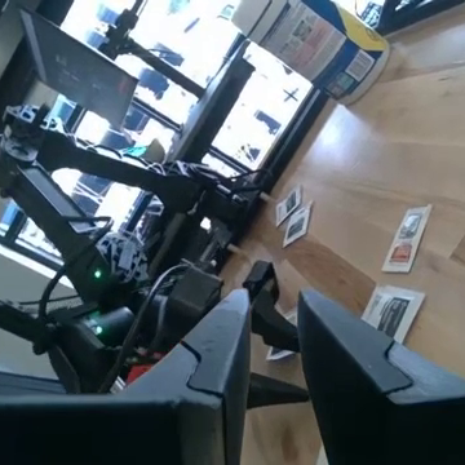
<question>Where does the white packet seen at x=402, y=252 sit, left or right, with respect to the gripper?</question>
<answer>right</answer>
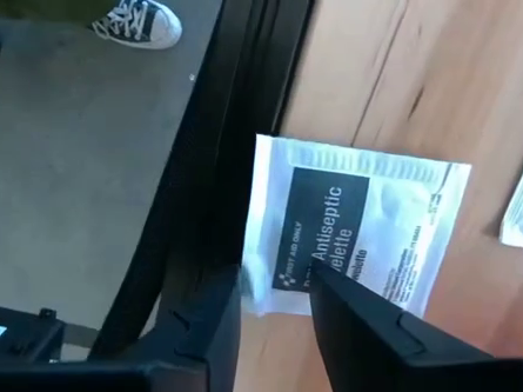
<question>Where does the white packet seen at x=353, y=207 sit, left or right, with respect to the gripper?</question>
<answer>right</answer>
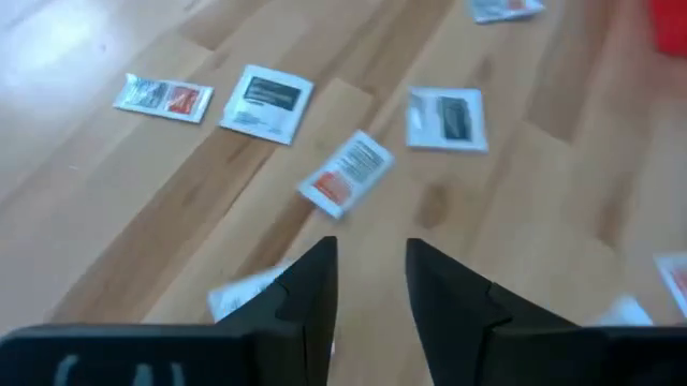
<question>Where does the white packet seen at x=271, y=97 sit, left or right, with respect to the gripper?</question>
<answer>left</answer>
